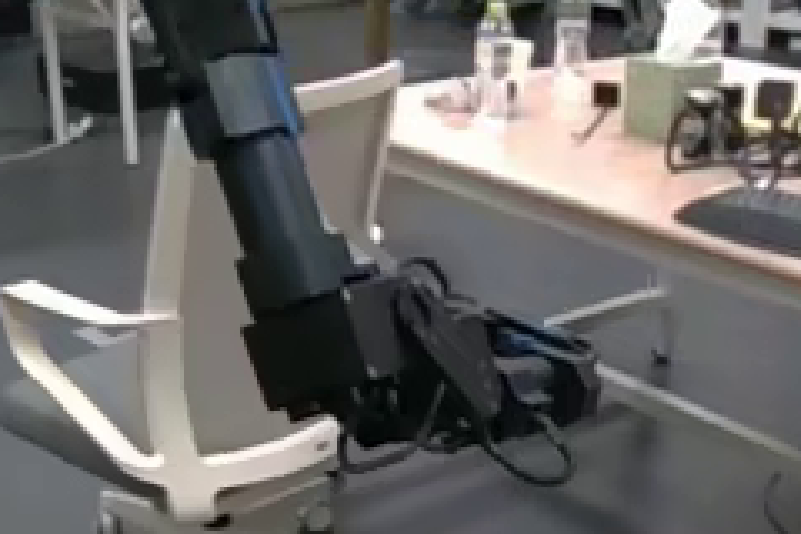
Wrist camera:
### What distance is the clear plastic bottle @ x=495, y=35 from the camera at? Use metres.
2.28 m.

